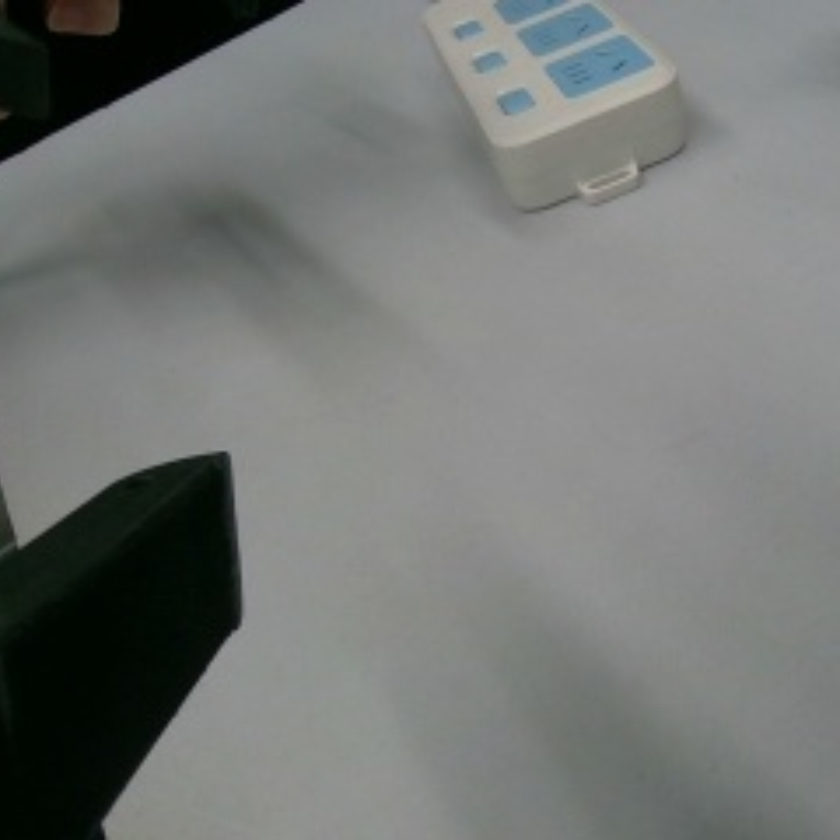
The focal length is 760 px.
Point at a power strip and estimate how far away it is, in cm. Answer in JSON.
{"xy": [568, 85], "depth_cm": 27.1}
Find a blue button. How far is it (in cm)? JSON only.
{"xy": [516, 99], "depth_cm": 27.5}
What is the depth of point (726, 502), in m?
0.183
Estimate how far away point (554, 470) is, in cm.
20.3
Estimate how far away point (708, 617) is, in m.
0.166
